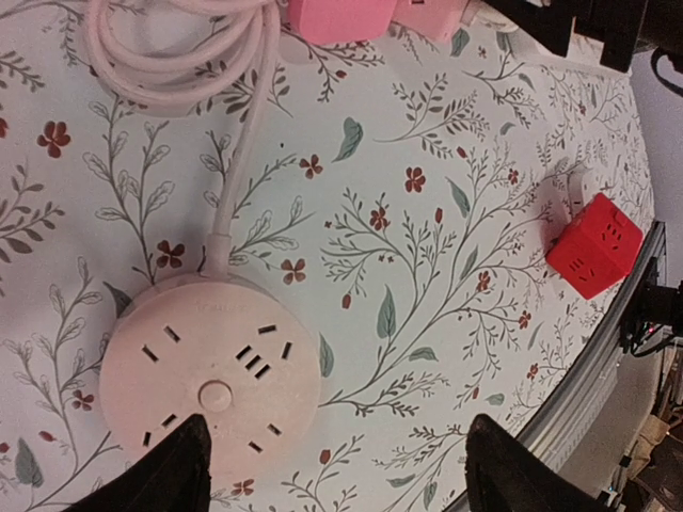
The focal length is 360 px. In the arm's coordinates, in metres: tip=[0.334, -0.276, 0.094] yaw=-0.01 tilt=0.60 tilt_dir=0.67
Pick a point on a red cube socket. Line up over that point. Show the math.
Red cube socket: at (593, 255)
Where the gripper would land: (267, 362)
Error right in the picture ≈ 0.253 m
Error up in the picture ≈ 0.040 m
Picture right, in the arm's axes = (cos(yaw), sin(yaw)) = (cos(-0.01), sin(-0.01)) = (1.000, -0.010)
Picture up, in the arm's axes = (-sin(yaw), cos(yaw)) = (0.010, 1.000)
Move = error right * picture right + error up * picture up = 0.253 * (1.000, -0.010) + 0.040 * (0.010, 1.000) = (0.253, 0.037) m
New position = tip + move = (0.334, -0.276) + (0.253, 0.037) = (0.587, -0.239) m
Length of the move = sqrt(0.253^2 + 0.037^2) = 0.256 m
Lined up already (within 0.02 m)? 0.256 >= 0.02, so no
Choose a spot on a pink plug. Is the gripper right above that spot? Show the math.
Pink plug: at (326, 21)
Where the gripper would land: (267, 362)
Error right in the picture ≈ 0.025 m
Error up in the picture ≈ 0.157 m
Picture right, in the arm's axes = (cos(yaw), sin(yaw)) = (cos(-0.01), sin(-0.01)) = (1.000, -0.010)
Picture up, in the arm's axes = (-sin(yaw), cos(yaw)) = (0.010, 1.000)
Move = error right * picture right + error up * picture up = 0.025 * (1.000, -0.010) + 0.157 * (0.010, 1.000) = (0.027, 0.157) m
New position = tip + move = (0.334, -0.276) + (0.027, 0.157) = (0.361, -0.119) m
Length of the move = sqrt(0.027^2 + 0.157^2) = 0.159 m
Lined up (within 0.02 m)? 0.159 >= 0.02, so no
